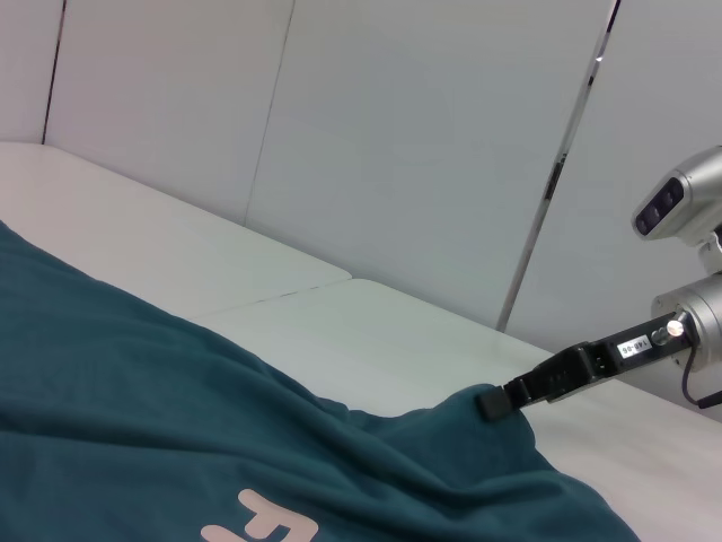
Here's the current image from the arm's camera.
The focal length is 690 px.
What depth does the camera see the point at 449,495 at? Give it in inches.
15.7 in

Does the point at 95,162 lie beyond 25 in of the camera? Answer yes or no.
Yes

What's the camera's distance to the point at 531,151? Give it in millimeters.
789 mm

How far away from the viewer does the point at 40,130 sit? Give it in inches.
43.2 in

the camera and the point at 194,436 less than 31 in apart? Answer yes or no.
Yes

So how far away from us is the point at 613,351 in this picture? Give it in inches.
18.3 in

